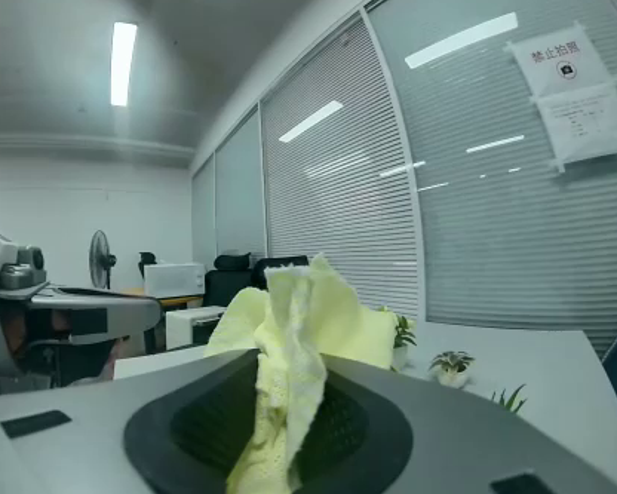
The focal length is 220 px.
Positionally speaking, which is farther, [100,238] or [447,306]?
[100,238]

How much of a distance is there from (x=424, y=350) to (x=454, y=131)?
78.7 cm

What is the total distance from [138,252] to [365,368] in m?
3.661

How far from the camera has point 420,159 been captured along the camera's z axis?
86.3 cm

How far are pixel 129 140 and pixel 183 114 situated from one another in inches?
36.34

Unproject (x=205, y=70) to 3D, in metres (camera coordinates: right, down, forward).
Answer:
(-1.118, -2.046, 1.961)

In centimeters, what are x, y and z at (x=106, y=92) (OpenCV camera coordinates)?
(-238.0, -189.2, 167.2)

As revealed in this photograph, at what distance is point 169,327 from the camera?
1.140m

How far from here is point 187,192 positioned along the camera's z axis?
3270 millimetres

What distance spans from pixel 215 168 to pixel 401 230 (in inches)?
93.85

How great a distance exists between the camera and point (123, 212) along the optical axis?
2611 millimetres

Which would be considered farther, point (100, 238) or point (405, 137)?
point (100, 238)

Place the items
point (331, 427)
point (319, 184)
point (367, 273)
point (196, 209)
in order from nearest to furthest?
point (331, 427)
point (367, 273)
point (319, 184)
point (196, 209)

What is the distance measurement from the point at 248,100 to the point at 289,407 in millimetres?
2363

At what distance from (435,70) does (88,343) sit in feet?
4.075

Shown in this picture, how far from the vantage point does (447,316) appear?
32.22 inches

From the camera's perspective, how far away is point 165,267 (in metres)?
1.468

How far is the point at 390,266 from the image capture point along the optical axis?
98.5 cm

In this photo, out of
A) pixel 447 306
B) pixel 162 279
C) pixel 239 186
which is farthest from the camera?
pixel 239 186

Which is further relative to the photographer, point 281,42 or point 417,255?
point 281,42

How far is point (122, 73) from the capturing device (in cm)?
138.2

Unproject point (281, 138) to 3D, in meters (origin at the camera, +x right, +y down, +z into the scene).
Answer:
(-0.187, -0.803, 1.538)

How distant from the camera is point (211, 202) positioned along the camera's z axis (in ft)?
8.596
